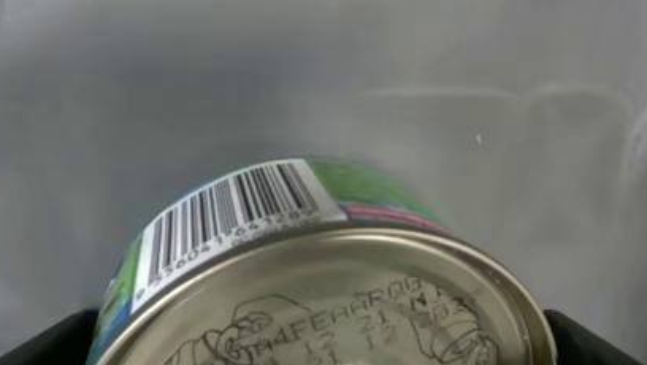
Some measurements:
* **camera depth of the barcoded tin at <314, 300>:** 0.067 m
* **the spot at <240, 86> depth estimate:** 0.089 m
* **sensor-to-spot at <390, 75> distance:** 0.096 m
* **d(the spot at <533, 240>, the barcoded tin at <314, 300>):** 0.069 m
